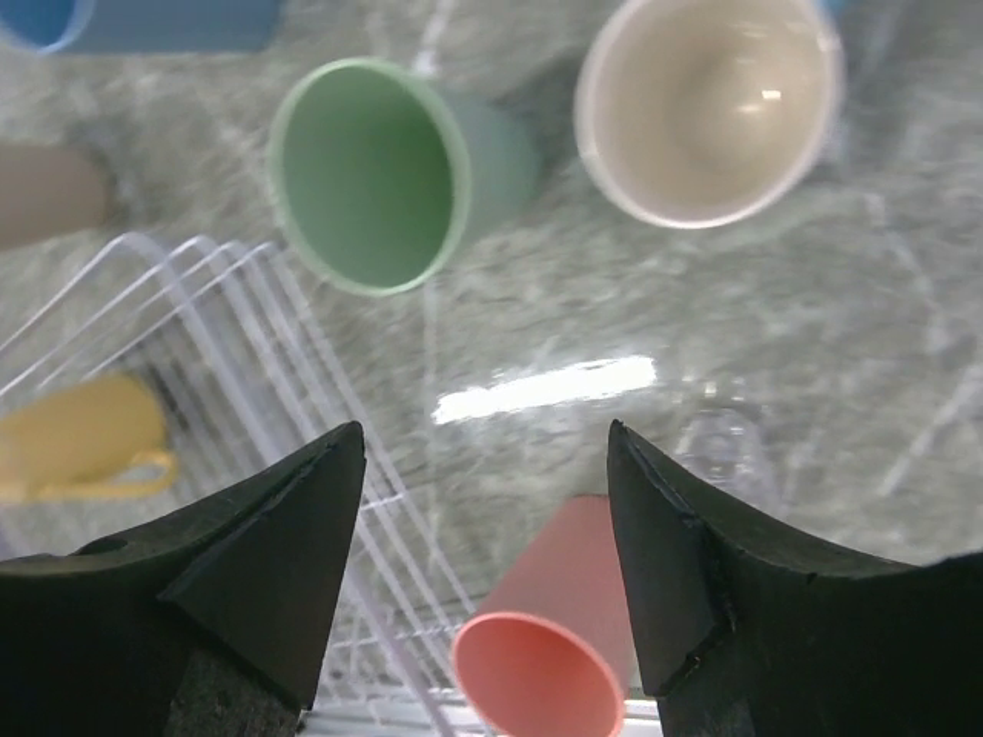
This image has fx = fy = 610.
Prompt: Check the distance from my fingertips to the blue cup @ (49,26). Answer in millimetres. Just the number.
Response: 308

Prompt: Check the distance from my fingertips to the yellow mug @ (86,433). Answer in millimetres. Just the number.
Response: 426

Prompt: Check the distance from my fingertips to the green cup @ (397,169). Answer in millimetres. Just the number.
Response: 196

